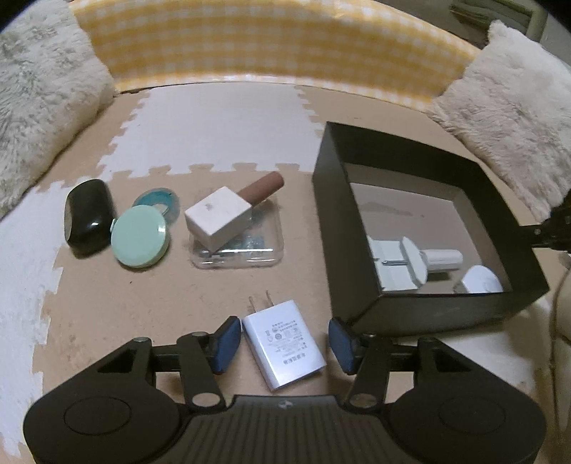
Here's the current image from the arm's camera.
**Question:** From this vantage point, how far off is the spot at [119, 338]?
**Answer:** about 152 mm

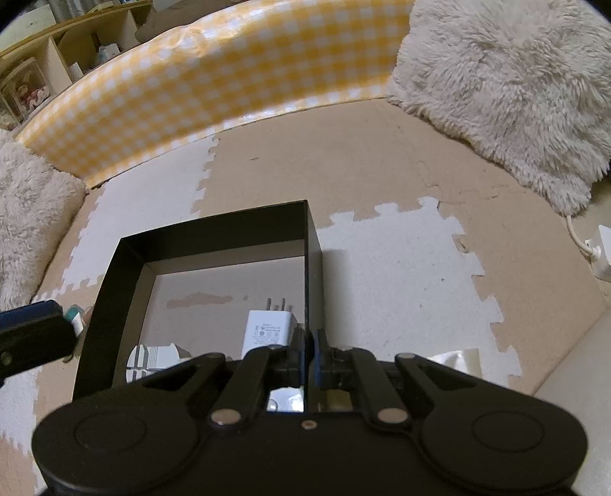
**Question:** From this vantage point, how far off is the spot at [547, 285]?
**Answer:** about 196 mm

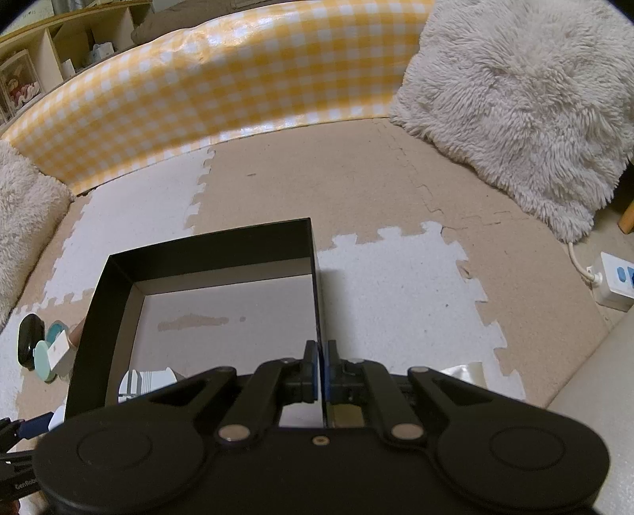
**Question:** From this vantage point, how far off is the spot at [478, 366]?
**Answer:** about 202 mm

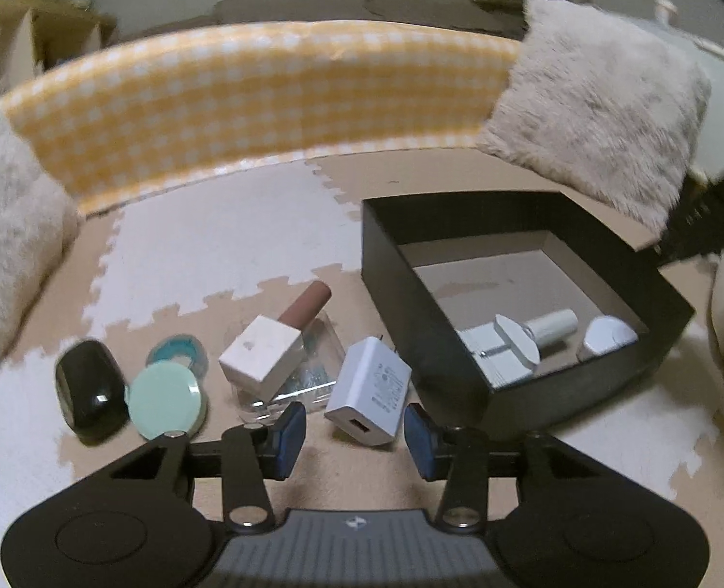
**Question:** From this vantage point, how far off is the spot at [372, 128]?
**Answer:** about 535 mm

